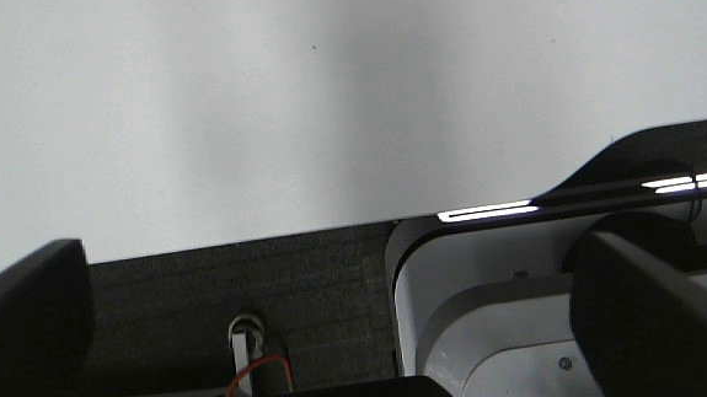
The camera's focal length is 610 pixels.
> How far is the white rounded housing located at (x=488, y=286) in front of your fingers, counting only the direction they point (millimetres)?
267 millimetres
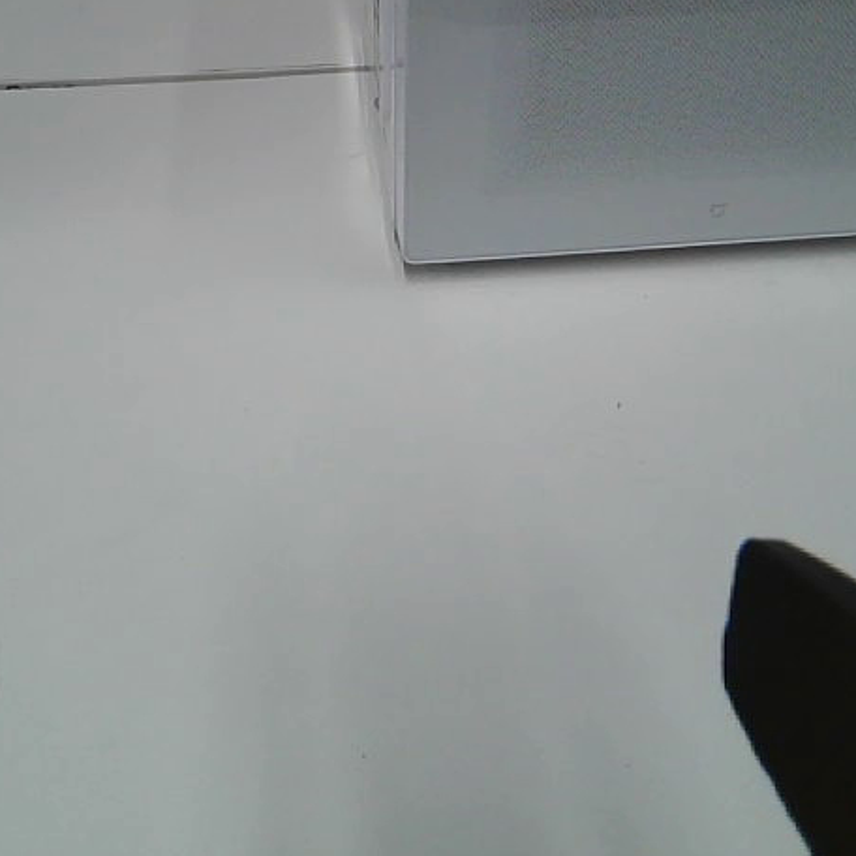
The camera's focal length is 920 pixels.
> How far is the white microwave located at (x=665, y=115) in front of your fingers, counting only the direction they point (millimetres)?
368 millimetres
